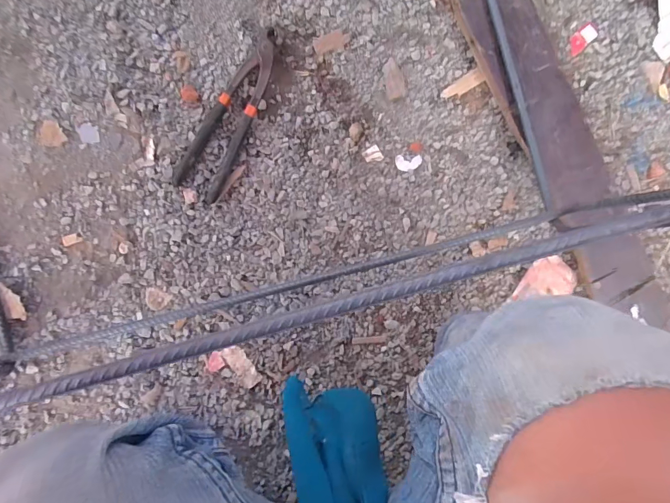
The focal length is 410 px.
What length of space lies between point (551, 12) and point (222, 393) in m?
0.652

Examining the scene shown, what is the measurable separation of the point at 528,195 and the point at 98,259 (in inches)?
21.94

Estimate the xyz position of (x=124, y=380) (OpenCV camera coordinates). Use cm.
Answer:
(-25.7, 15.7, 49.6)

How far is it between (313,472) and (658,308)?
51.1 centimetres

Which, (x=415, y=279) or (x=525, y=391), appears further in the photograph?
(x=415, y=279)

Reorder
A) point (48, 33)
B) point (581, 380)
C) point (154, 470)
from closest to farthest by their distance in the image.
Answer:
point (581, 380)
point (154, 470)
point (48, 33)

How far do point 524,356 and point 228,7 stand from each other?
0.537 meters

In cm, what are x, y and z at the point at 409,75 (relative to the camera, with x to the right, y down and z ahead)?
(9.7, -22.8, 52.8)

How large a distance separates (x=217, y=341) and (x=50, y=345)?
15.10 inches

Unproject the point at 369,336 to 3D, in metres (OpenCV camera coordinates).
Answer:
(0.045, 0.112, 0.534)

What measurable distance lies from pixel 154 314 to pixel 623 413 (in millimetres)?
477

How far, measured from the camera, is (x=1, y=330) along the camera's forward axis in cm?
47.4

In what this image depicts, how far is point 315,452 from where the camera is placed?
353 millimetres

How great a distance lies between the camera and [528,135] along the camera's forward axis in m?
0.510

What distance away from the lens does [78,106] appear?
491mm

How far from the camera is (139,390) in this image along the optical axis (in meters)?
0.498

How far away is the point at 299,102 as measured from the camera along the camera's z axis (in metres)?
0.515

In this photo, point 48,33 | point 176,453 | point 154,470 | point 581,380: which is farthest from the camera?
point 48,33

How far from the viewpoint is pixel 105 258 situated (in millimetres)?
499

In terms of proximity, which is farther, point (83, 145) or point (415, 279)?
point (83, 145)

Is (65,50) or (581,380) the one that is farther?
(65,50)

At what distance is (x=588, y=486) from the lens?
161 millimetres

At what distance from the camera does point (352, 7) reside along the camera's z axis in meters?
0.517
